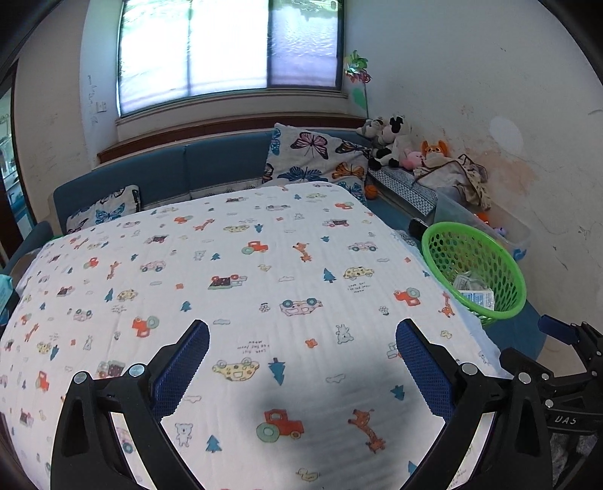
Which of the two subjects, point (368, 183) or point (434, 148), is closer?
point (434, 148)

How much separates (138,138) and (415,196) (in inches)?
71.03

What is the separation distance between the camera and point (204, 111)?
1.499 meters

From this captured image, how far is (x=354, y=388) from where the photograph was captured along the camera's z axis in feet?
0.680

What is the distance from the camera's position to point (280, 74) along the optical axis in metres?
1.563

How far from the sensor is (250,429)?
0.170 meters

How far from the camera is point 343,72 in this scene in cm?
164.6

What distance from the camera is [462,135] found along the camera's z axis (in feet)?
2.772

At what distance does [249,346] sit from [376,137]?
1.455m

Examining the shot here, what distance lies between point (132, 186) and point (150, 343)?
1.228 meters

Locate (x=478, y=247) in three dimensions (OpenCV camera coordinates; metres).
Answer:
(0.441, -0.023, 0.450)

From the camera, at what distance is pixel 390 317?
0.279 meters

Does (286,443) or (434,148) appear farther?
(434,148)

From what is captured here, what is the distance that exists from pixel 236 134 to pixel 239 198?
33.94 inches

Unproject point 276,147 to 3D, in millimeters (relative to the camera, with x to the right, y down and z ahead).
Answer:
(-128, -584, 1150)

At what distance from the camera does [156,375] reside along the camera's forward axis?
6.3 centimetres

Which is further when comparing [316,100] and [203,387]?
[316,100]
